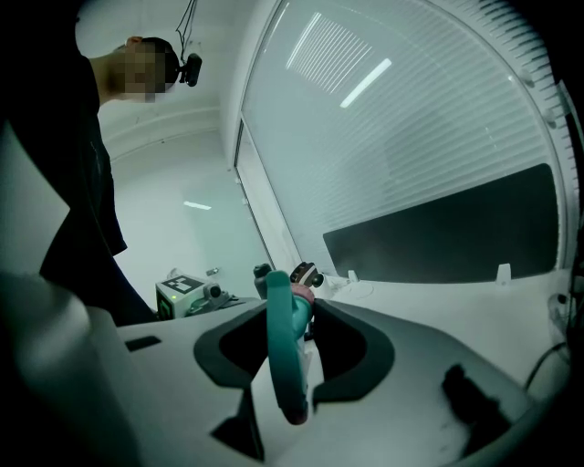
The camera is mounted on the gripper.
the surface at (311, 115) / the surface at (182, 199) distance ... 1.8 meters
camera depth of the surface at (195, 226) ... 1.5 meters
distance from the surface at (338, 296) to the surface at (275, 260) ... 1.2 meters
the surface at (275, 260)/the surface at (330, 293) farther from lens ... the surface at (275, 260)
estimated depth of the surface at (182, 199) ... 1.5 meters
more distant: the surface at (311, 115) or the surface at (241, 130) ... the surface at (241, 130)
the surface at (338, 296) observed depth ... 0.5 meters
